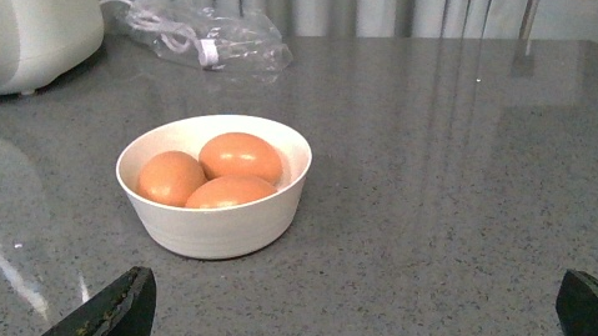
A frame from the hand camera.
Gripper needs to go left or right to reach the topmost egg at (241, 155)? left
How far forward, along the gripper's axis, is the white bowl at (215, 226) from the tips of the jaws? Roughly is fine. approx. 14 cm
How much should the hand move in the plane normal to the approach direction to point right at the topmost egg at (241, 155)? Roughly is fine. 5 cm to the left / 9 cm down
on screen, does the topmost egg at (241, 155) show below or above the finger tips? above
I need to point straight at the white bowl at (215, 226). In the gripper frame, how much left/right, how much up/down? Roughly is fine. 6 cm to the left / 9 cm down
